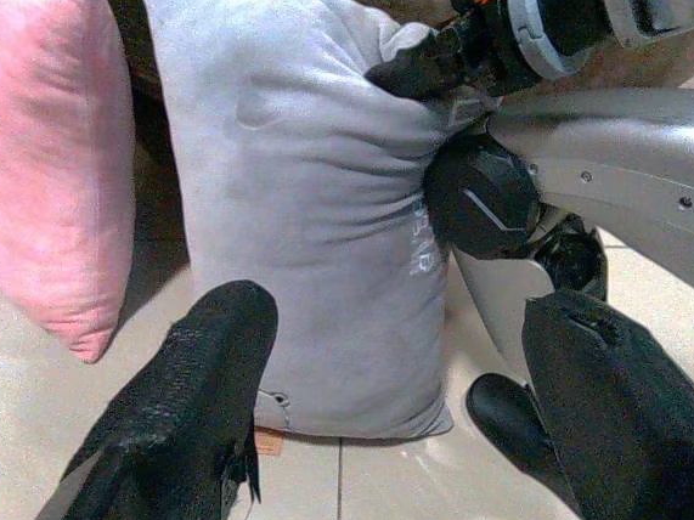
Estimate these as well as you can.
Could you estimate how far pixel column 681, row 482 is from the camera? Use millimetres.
58 millimetres
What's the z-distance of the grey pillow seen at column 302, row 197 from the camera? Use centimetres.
32.9 centimetres
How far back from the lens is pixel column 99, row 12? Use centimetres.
38.6 centimetres
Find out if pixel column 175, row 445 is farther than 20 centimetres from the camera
no
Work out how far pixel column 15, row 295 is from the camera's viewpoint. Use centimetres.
53.7 centimetres
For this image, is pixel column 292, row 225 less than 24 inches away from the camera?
yes
